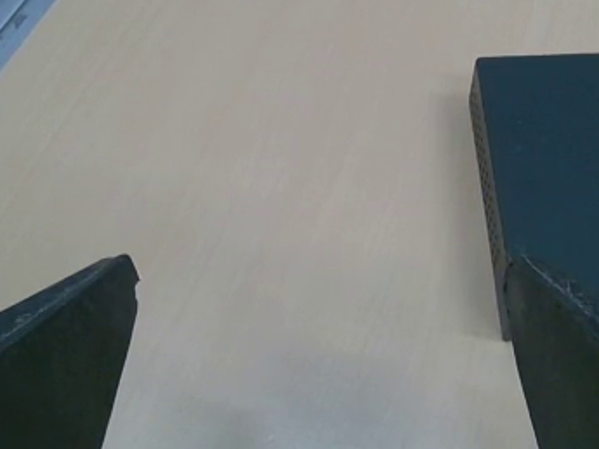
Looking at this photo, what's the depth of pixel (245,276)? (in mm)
~234 mm
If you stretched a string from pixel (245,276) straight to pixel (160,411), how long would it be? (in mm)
~51 mm
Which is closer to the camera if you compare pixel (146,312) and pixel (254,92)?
Pixel (146,312)
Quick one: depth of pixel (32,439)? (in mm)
~107 mm
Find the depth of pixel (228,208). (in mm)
~249 mm
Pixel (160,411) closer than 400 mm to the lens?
Yes
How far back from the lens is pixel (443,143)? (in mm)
~252 mm
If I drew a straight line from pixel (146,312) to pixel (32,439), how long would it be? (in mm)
~126 mm
